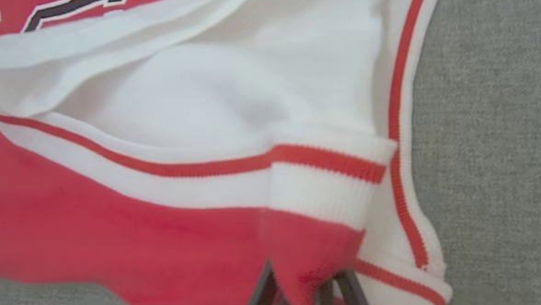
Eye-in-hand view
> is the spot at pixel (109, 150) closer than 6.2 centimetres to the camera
No.
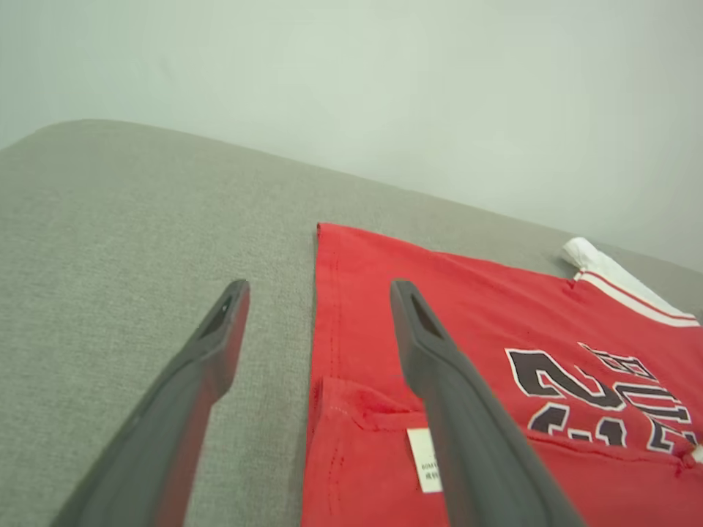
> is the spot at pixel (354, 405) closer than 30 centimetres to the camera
Yes.
